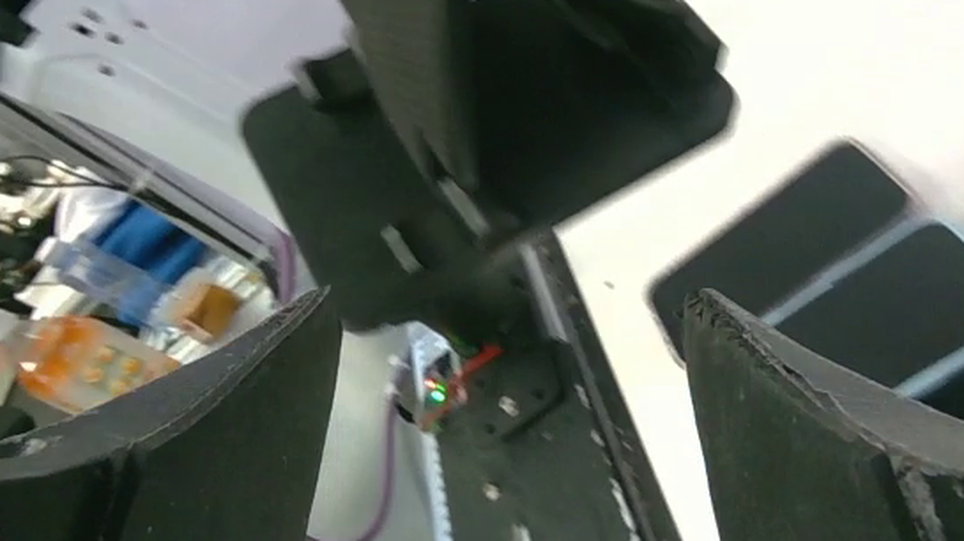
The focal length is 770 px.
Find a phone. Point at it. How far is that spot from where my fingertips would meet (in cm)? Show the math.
Where the fingertips would meet: at (509, 304), depth ≈ 15.0 cm
Phone: at (842, 202), depth ≈ 40.6 cm
Ahead = object depth - fingertip depth = 40.6 - 15.0 = 25.6 cm
Right of the fingertips ≈ 17.5 cm
Down from the fingertips ≈ -2.5 cm
Straight-line distance = √(ahead² + right² + down²) = √(25.6² + 17.5² + (-2.5)²) = 31.1 cm
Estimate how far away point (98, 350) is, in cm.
73.0
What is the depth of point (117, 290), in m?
0.985
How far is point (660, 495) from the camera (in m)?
0.392
